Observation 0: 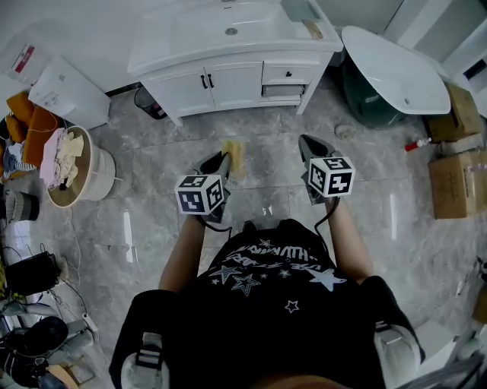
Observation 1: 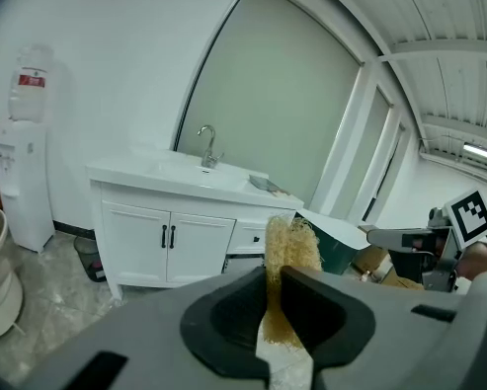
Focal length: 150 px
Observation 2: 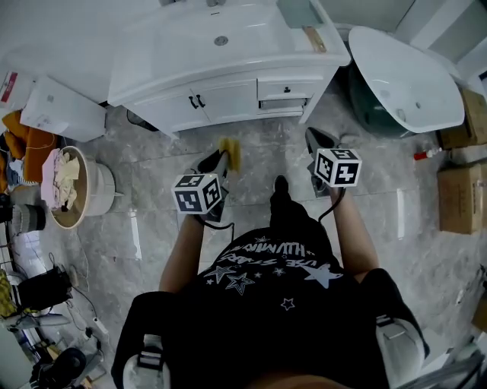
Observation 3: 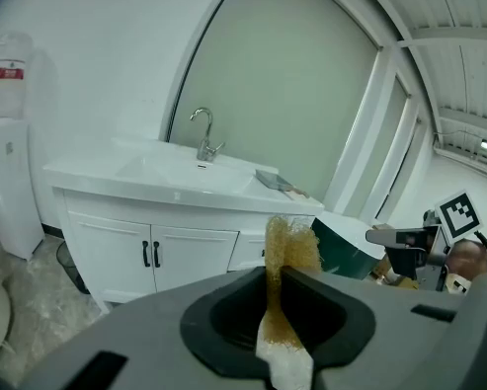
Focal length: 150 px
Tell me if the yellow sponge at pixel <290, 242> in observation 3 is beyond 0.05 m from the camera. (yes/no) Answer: yes
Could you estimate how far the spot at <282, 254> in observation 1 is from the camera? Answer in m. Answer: 0.11 m or so.
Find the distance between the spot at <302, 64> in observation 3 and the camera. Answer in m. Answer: Depth: 0.89 m.
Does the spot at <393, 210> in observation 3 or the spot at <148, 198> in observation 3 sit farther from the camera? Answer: The farther one is the spot at <393, 210> in observation 3.
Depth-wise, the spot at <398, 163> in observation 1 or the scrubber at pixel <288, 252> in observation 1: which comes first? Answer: Closer: the scrubber at pixel <288, 252> in observation 1
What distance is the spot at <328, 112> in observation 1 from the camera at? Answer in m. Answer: Its depth is about 1.39 m.
